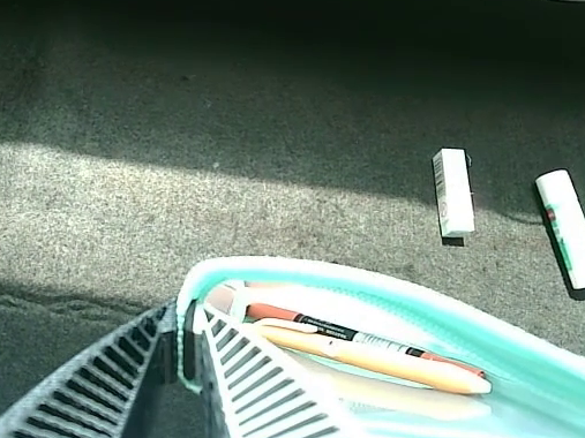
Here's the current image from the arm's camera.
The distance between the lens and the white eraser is 336 millimeters.
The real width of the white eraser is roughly 22 millimeters.
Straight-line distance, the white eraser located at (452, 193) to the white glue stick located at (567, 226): 76 millimeters.
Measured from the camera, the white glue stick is 336 millimeters away.
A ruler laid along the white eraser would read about 62 millimeters.
